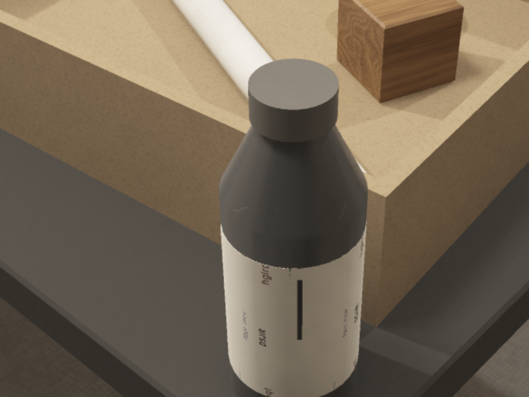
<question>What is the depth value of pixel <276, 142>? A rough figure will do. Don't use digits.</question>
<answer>three hundred thirty-five millimetres</answer>
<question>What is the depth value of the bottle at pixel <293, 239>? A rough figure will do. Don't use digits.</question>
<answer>three hundred forty-three millimetres</answer>
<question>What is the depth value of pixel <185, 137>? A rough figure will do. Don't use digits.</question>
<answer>four hundred sixty-one millimetres</answer>
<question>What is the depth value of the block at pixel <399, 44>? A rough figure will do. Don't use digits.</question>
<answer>five hundred fifty millimetres</answer>
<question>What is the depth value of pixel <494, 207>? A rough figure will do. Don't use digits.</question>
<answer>five hundred seven millimetres</answer>
